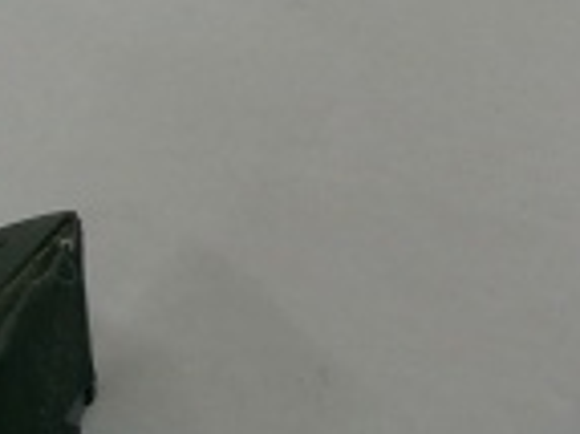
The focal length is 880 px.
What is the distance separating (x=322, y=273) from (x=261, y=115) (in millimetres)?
26

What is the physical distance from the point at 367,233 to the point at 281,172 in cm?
1.5

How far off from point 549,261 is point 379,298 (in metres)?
0.023

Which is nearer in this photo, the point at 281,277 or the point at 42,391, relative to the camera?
the point at 42,391

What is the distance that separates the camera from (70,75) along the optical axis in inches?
5.08

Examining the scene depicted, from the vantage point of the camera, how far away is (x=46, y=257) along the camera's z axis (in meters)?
0.082

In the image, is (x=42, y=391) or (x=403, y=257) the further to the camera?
(x=403, y=257)

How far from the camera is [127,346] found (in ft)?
0.356

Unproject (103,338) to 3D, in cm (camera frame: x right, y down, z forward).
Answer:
(-2.3, 1.5, 11.0)

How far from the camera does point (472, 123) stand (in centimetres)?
12.1

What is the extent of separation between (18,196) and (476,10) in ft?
0.232

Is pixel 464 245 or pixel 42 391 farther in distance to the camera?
pixel 464 245

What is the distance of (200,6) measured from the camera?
0.438 ft

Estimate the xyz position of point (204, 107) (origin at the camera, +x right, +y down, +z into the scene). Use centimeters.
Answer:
(-1.2, -1.5, 12.5)

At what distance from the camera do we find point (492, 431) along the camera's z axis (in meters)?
0.102

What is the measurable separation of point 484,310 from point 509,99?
0.106ft

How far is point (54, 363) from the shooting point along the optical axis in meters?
0.083

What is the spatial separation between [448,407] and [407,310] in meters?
0.013

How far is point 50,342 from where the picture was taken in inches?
3.20

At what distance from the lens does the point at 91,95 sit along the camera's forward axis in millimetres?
127

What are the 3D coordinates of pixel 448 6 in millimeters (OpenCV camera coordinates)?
(24, -32, 131)
